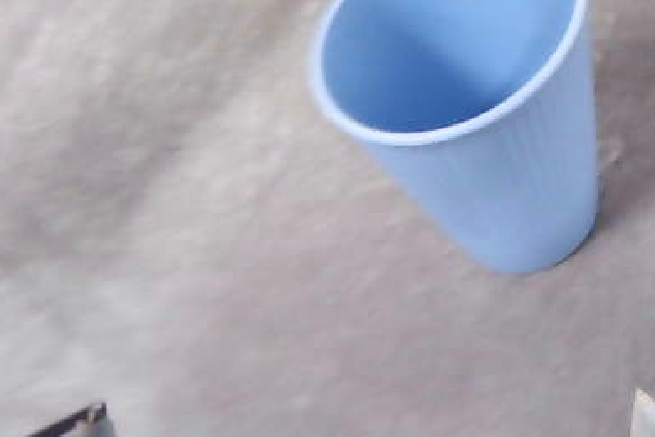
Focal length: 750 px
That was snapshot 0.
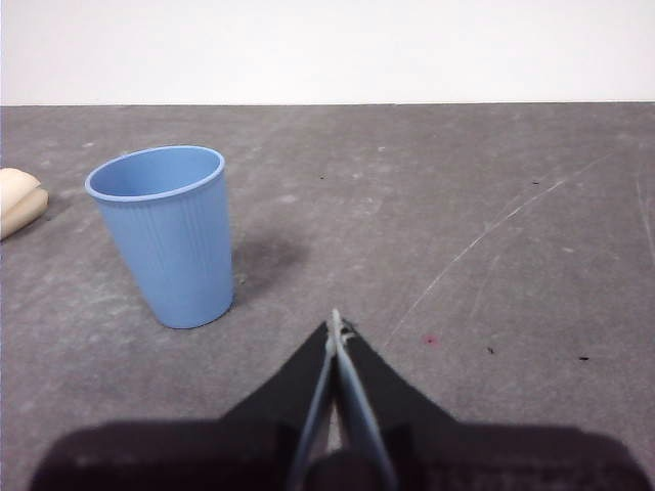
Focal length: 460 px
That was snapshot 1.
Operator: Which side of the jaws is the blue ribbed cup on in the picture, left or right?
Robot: left
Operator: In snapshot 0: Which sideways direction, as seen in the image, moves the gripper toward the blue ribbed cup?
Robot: right
